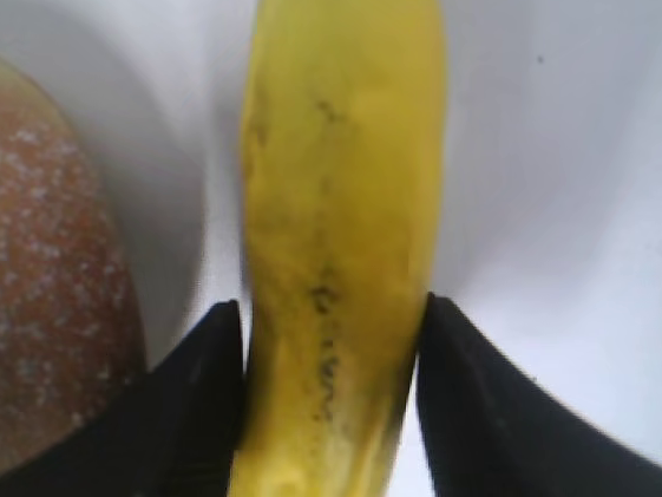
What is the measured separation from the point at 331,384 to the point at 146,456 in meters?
0.039

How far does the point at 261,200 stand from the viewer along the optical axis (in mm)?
99

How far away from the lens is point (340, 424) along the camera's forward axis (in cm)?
10.3

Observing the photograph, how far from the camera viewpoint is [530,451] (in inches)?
2.76

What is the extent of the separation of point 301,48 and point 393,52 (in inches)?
0.59

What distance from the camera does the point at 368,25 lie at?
91mm

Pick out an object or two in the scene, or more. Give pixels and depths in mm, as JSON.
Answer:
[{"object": "banana", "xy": [340, 255], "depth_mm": 97}]

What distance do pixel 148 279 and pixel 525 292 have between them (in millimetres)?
93

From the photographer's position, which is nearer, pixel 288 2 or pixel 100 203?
pixel 288 2

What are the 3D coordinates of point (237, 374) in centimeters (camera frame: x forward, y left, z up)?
(10.8, 1.7, -2.3)

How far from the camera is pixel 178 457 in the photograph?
0.072m

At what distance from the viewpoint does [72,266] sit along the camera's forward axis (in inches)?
4.31

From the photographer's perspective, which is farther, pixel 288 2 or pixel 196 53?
pixel 196 53

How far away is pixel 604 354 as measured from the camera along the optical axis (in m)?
0.142

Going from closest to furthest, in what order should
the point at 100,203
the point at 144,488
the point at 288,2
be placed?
1. the point at 144,488
2. the point at 288,2
3. the point at 100,203

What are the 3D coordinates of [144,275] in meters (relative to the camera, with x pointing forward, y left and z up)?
(0.147, 0.047, -0.007)

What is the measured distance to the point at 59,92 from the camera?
0.132m
